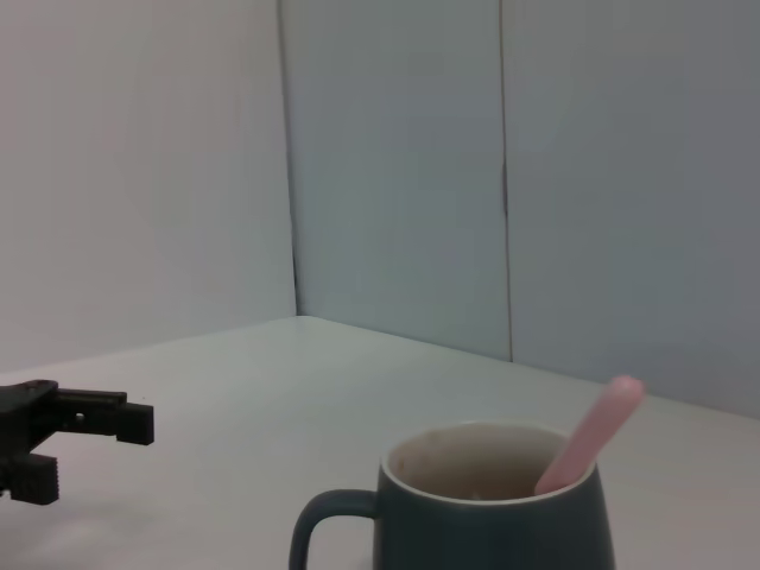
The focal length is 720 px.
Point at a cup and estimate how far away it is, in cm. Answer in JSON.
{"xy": [453, 505], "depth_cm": 23.9}
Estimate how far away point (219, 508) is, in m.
0.435
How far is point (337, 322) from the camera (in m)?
0.909
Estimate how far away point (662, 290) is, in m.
0.557
